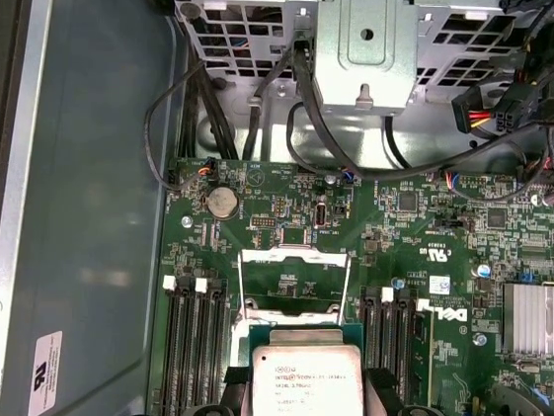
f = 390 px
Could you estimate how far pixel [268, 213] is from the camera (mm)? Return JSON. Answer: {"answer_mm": 263}
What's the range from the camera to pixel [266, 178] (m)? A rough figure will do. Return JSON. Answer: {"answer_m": 0.27}
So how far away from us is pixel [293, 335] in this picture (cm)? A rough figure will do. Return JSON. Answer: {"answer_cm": 15}
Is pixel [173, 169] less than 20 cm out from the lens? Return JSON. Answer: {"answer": false}
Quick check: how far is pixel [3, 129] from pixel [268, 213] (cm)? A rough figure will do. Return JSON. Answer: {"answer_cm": 17}
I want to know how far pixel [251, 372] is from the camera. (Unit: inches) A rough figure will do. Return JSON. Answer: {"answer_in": 6}
